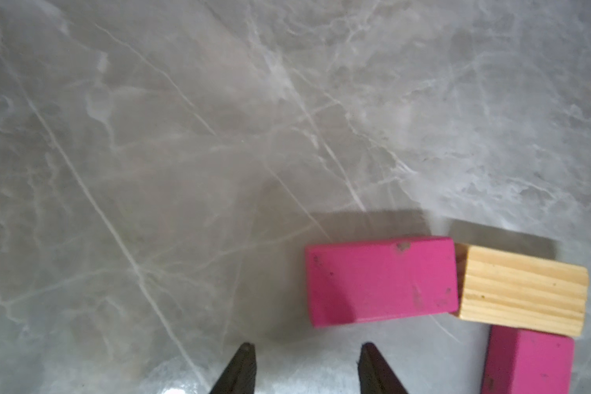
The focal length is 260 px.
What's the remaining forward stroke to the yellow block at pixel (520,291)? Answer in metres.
0.023 m

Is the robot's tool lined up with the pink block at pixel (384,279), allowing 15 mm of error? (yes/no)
no

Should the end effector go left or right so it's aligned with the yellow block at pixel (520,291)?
right

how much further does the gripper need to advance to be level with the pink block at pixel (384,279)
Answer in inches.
0.7 in

